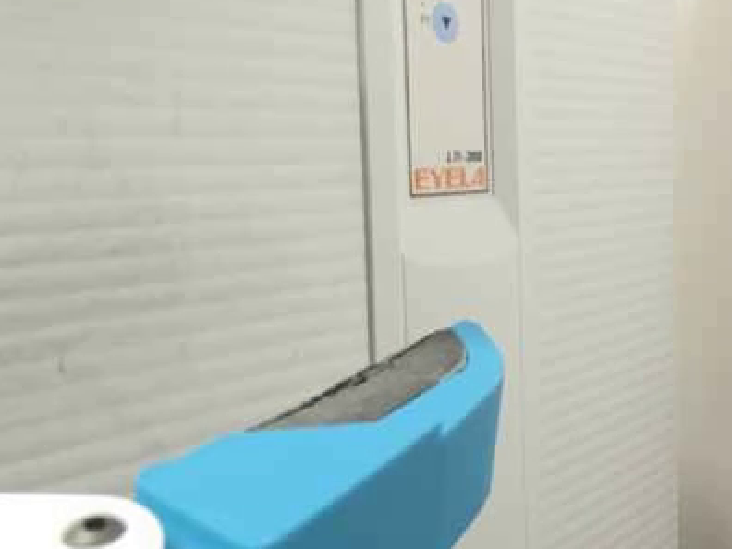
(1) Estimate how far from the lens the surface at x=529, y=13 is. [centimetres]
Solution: I'd estimate 23.3 cm.
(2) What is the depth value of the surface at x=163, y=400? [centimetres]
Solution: 17.1 cm from the camera.
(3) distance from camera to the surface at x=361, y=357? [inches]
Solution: Somewhere near 8.0 in.
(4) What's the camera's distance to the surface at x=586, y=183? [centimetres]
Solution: The camera is 25.4 cm from the surface at x=586, y=183.
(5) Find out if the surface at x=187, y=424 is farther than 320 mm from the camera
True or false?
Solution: false
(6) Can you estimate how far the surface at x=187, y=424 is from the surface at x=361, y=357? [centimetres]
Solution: Close to 4.8 cm.
